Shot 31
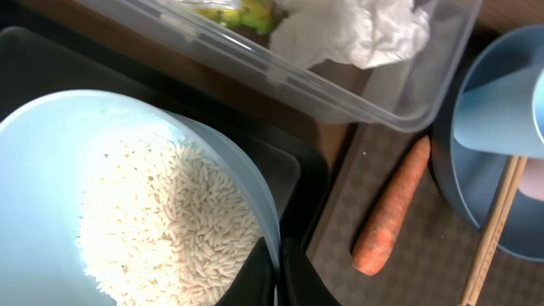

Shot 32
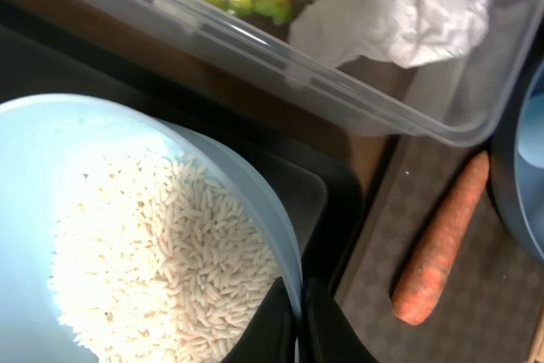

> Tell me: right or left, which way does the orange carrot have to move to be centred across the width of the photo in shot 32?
left
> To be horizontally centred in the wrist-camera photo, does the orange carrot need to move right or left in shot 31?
left
